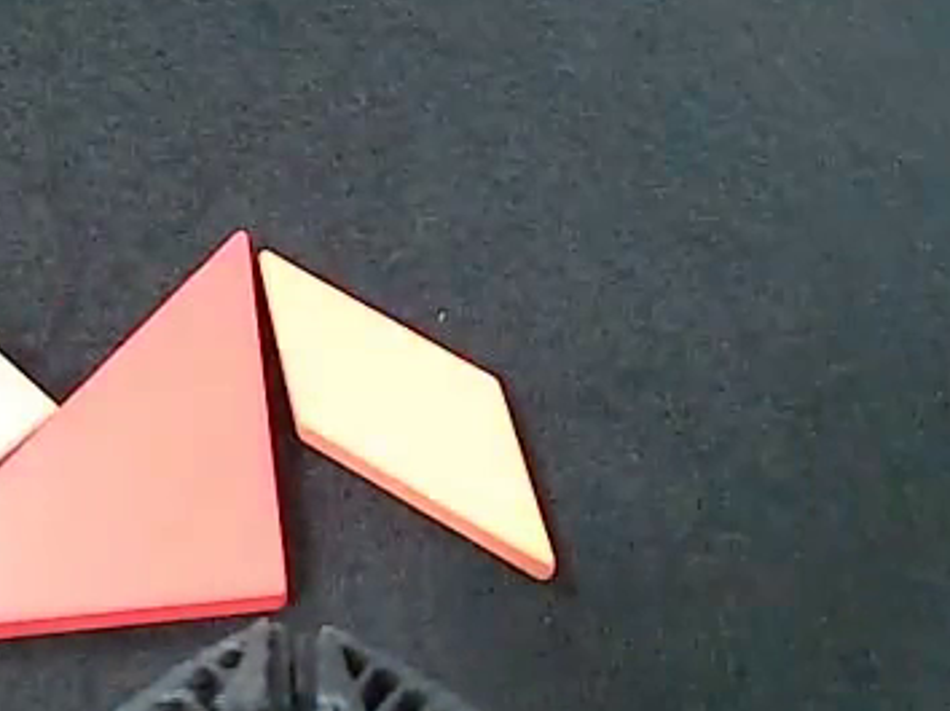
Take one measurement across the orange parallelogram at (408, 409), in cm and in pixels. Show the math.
Real span ≈ 2.7 cm
Edge pixels: (368, 479), (444, 349)
Apparent span = √((444 − 368)² + (479 − 349)²) = 151 px
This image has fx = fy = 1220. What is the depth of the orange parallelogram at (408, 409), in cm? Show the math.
Depth = focal length × real span / apparent span = 1220 × 2.7 / 151 = 21.8 cm
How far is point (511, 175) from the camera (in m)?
0.232
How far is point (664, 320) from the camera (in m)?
0.222
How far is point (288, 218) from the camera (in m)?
0.226
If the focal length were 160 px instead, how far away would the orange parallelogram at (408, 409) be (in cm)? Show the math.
Depth = focal length × real span / apparent span = 160 × 2.7 / 151 = 2.9 cm
